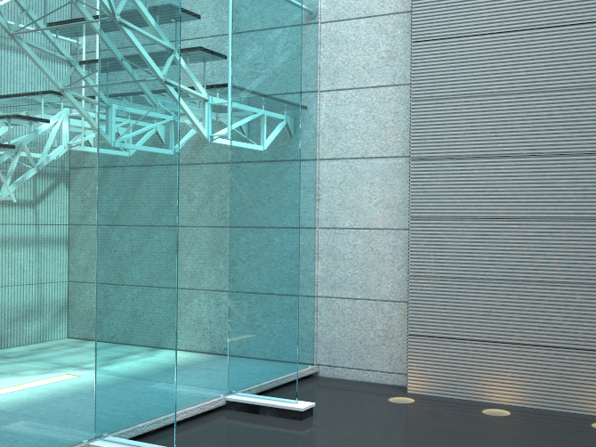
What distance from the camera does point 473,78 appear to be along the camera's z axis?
4.06 meters

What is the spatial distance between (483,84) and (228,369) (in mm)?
1914

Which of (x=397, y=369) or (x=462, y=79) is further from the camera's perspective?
(x=397, y=369)

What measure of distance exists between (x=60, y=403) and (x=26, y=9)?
1397mm

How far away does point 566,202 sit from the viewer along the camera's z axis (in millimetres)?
3850

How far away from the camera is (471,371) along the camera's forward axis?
13.3 feet

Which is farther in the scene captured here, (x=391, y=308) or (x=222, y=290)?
(x=391, y=308)

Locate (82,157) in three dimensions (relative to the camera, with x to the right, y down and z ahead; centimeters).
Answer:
(-81, -25, 292)

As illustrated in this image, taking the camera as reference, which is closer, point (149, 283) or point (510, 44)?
point (149, 283)

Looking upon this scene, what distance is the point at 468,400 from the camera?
4.07 m

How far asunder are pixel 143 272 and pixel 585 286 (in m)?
2.14

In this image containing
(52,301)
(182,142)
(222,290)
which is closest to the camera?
(52,301)

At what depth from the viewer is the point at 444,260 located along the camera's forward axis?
411 cm

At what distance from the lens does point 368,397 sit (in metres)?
4.09

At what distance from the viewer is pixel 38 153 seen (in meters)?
2.72

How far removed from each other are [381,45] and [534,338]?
181cm

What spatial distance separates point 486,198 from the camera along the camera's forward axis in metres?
4.03

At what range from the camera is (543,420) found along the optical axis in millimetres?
3674

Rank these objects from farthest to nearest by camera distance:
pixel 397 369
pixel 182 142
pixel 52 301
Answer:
pixel 397 369 > pixel 182 142 > pixel 52 301

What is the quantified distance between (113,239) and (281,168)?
1016 mm

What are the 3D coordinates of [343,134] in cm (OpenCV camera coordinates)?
(26, -51, 459)

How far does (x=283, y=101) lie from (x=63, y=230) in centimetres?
130

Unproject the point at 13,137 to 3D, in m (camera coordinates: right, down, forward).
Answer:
(-0.96, -0.29, 2.62)
